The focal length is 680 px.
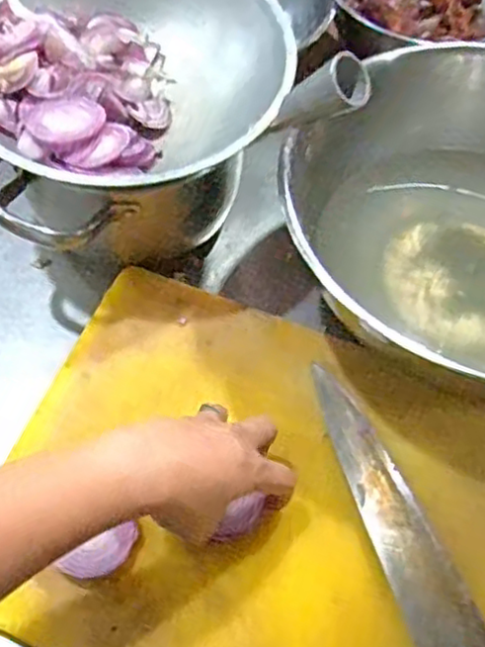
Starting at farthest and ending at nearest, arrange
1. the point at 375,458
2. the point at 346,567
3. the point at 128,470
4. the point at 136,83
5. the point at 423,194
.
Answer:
the point at 423,194 > the point at 136,83 > the point at 375,458 > the point at 346,567 > the point at 128,470

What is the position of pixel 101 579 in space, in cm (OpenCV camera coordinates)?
(-9.5, 17.2, 44.9)

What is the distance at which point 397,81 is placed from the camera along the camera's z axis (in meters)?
0.589

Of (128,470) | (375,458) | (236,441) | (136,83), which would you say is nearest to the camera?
(128,470)

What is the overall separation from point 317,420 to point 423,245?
0.202 meters

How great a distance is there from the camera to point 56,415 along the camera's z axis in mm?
516

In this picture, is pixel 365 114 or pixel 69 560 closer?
pixel 69 560

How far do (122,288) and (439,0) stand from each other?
0.487 metres

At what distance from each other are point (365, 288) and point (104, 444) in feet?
1.003

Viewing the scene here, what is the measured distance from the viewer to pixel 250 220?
668mm

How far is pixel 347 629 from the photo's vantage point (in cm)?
44.1

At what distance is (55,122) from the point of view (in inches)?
19.97

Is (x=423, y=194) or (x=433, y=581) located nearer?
(x=433, y=581)

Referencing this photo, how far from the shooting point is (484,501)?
1.664ft

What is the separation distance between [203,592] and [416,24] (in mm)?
648

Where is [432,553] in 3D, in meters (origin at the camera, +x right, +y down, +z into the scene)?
(0.130, 0.158, 0.470)

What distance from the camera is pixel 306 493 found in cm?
49.7

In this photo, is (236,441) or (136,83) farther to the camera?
(136,83)

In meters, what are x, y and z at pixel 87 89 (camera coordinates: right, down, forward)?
(-0.124, -0.185, 0.548)

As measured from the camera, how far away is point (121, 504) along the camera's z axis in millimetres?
362

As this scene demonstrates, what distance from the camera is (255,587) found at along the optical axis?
0.458 meters

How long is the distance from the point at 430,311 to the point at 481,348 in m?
0.052

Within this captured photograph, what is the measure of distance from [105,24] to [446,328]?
1.285ft
